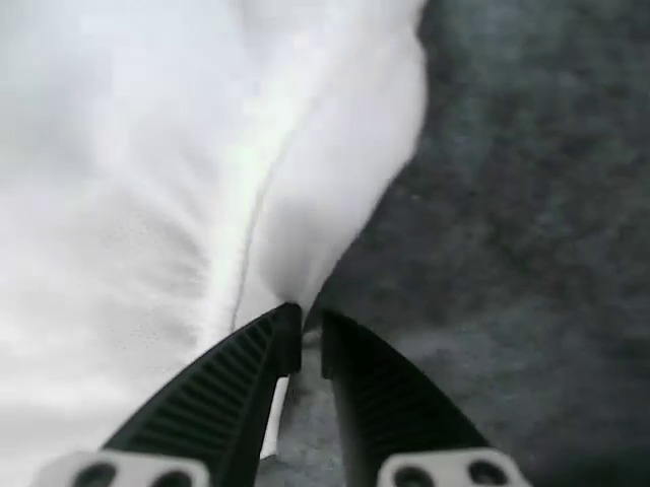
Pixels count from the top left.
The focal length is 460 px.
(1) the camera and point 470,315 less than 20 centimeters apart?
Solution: yes
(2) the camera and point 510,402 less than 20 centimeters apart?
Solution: yes
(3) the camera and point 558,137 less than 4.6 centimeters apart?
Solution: no
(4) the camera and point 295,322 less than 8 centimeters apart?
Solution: no
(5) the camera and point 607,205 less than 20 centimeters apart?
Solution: yes
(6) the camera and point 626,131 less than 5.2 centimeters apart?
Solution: no
